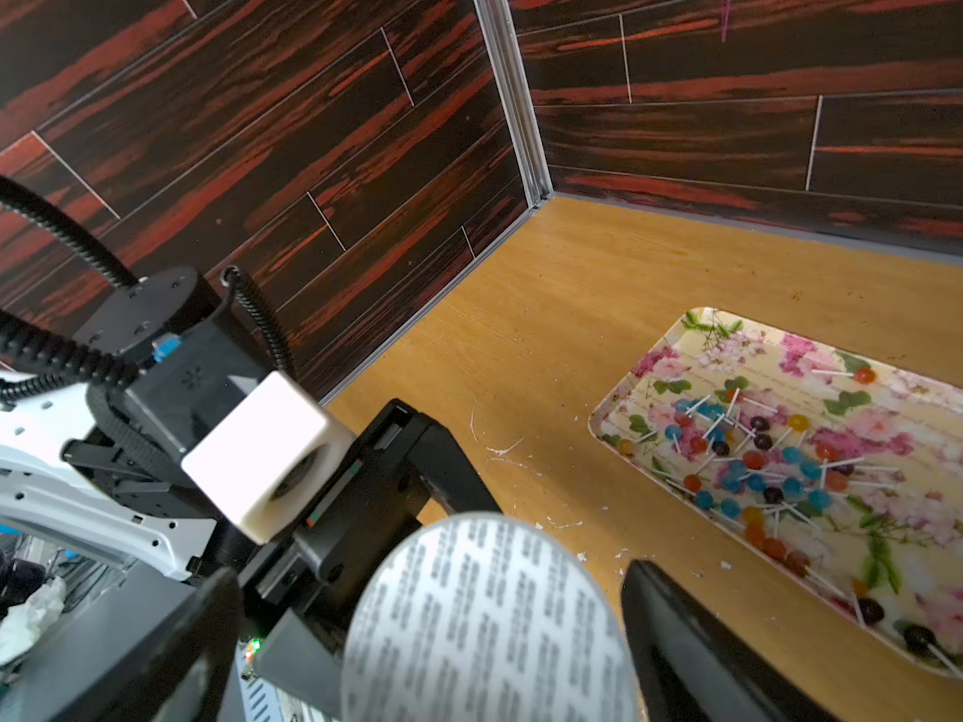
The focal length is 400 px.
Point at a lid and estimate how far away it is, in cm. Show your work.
Location: (484, 618)
Edge pixels: (353, 616), (615, 616)
Size in the image = 615 - 353 = 262 px
True size ~ 5.0 cm
Distance from the camera = focal length * true size / size in the image = 400 * 5.0 / 262 = 7.6 cm
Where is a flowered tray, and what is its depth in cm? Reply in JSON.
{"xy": [614, 400], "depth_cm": 47.5}
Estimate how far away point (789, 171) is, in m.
0.489
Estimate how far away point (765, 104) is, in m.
0.465
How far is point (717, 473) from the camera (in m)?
0.386
